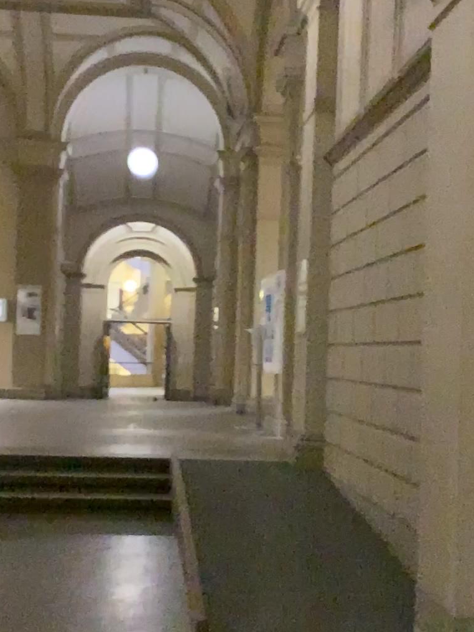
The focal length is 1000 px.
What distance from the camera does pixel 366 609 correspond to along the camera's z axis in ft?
16.3

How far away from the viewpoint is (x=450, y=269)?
4133mm

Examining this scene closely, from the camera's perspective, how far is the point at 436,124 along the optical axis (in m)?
4.27

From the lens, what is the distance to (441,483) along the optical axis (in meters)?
4.08

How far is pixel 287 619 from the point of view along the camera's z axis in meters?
4.77
